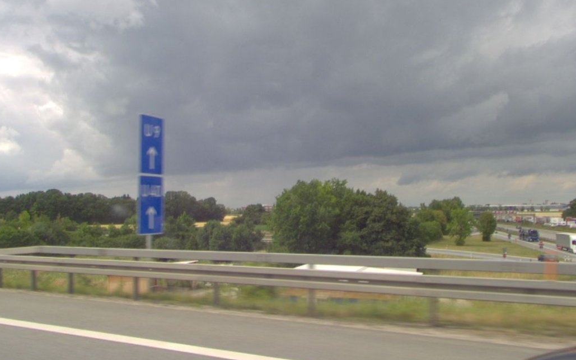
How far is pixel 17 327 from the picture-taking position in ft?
24.2

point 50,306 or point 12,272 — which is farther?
point 12,272

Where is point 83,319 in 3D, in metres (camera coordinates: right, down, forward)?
(-3.11, 2.04, 8.05)

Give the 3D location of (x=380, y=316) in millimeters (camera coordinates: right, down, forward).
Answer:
(1514, 2168, 9105)

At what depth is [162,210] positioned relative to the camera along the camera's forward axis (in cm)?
1227

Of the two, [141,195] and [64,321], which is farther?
[141,195]

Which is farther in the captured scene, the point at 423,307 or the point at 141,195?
the point at 141,195

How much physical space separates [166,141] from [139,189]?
4.66 feet

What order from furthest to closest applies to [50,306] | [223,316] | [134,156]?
[134,156]
[50,306]
[223,316]

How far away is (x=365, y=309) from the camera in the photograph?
31.5ft

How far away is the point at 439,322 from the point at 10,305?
23.9 ft

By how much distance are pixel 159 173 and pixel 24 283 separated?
4.90 meters

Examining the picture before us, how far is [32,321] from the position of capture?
25.7ft

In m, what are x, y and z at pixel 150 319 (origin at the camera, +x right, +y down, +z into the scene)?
(-2.10, 2.04, 8.15)

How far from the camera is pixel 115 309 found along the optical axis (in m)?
9.02

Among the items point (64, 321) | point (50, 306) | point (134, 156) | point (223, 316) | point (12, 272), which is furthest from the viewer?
point (12, 272)

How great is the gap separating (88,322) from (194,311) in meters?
1.90

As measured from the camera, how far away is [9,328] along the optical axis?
7.29 meters

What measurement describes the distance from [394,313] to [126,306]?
4.63 meters

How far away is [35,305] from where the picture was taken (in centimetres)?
930

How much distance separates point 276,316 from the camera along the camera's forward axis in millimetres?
9013

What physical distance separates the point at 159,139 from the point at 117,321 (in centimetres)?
517

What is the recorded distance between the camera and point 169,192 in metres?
12.3
